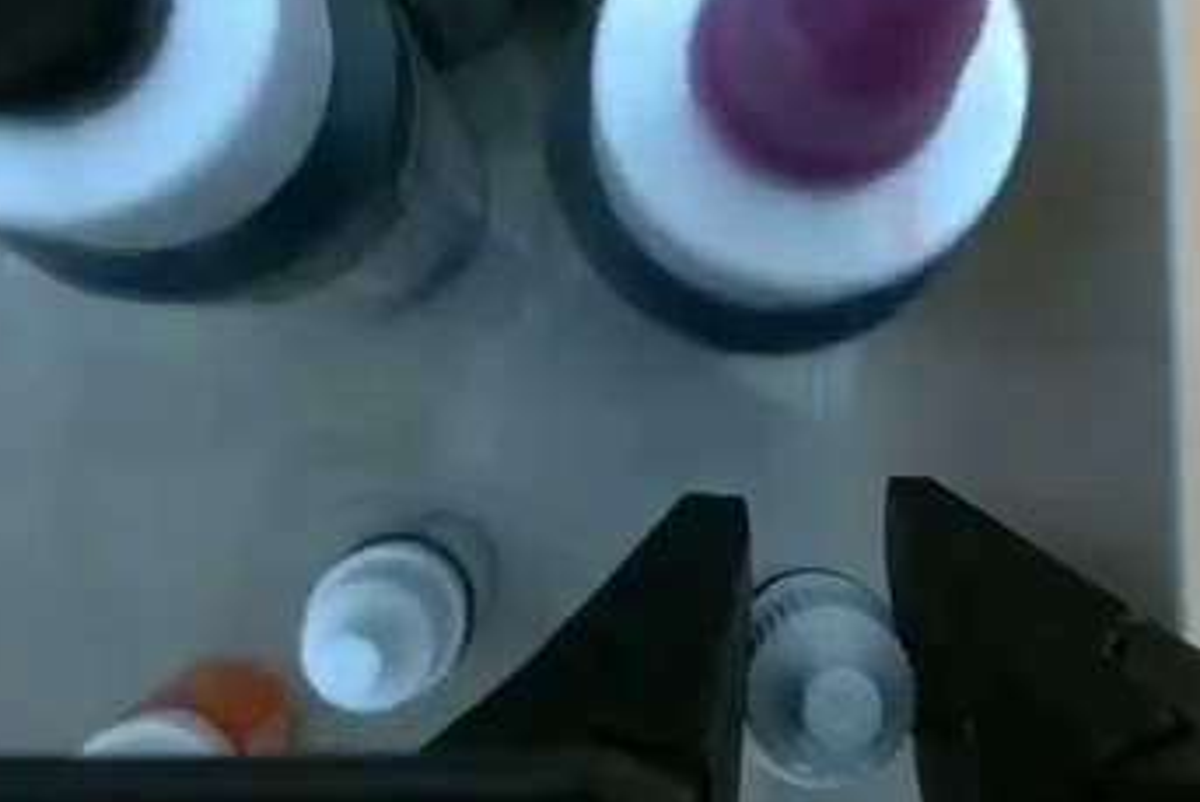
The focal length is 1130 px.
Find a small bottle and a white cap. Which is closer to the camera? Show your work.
Small bottle: pixel (827, 667), depth ≈ 9.1 cm
White cap: pixel (386, 614), depth ≈ 13.0 cm
Compare the depths: 9.1 < 13.0
Closer to the camera: small bottle
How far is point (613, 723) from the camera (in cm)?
6.2
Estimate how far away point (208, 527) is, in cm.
15.6
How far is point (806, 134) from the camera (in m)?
0.077
